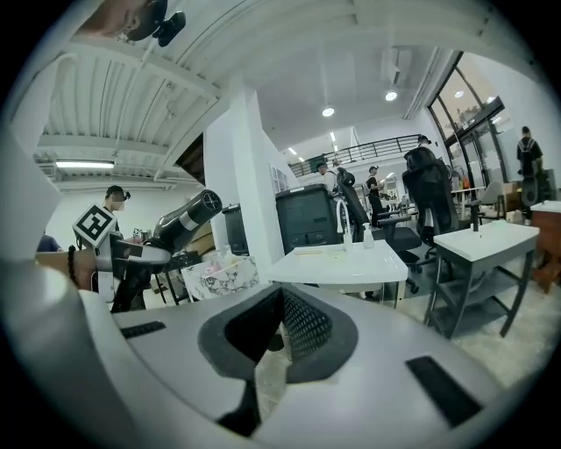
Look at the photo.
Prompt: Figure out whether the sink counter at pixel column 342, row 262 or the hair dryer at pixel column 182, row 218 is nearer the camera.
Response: The hair dryer.

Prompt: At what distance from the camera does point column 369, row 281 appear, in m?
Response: About 0.495 m.

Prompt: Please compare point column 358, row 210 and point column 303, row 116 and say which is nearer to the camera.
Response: Point column 358, row 210.

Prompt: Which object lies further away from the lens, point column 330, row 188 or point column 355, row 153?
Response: Point column 355, row 153.

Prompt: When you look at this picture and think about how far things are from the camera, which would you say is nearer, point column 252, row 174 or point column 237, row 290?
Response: Point column 237, row 290.

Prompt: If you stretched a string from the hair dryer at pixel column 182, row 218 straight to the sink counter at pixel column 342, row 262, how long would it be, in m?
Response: About 0.760 m.

